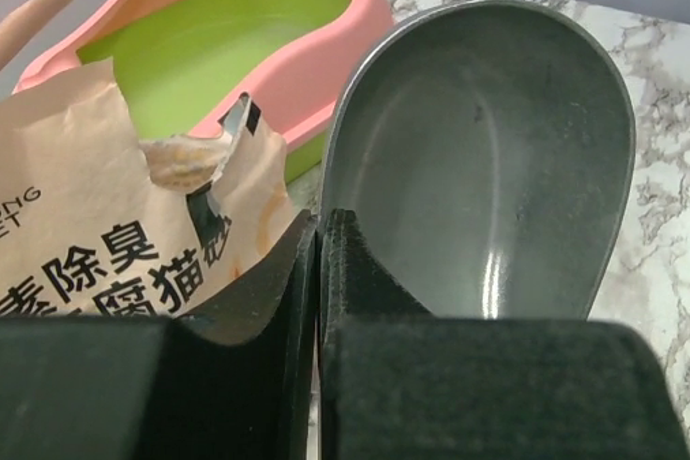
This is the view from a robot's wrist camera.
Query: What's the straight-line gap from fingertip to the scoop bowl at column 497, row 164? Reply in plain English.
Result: Distance from the fingertips to the scoop bowl at column 497, row 164: 5.7 cm.
